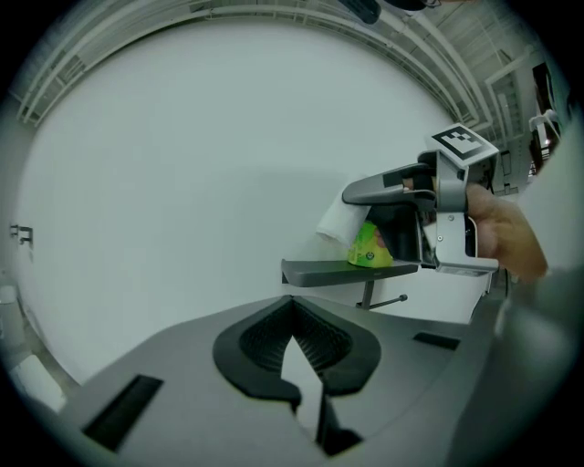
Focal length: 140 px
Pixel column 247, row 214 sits 25 centimetres from the camera.
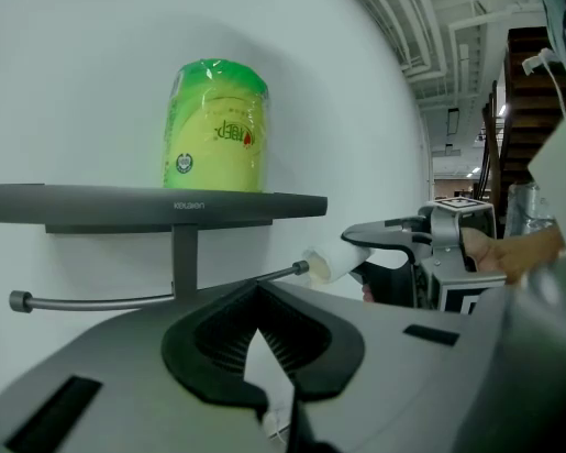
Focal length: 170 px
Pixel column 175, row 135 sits 9 centimetres from the camera.
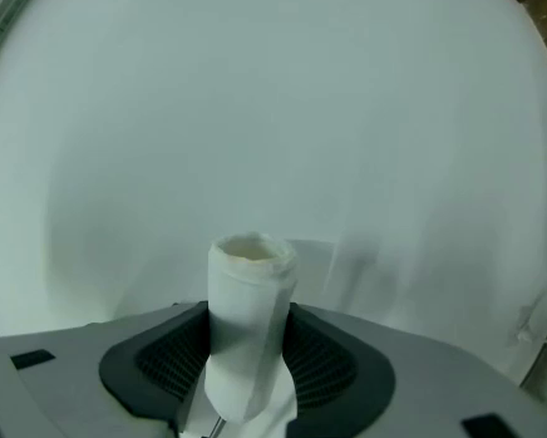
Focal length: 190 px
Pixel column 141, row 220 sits 17 centimetres from the camera.
